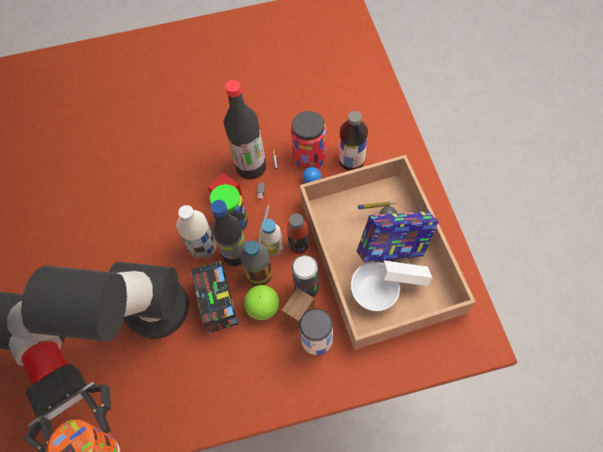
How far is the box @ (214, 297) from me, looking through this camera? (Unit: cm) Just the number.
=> 117
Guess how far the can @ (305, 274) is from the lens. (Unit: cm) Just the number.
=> 112
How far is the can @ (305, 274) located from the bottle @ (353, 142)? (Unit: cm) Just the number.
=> 34
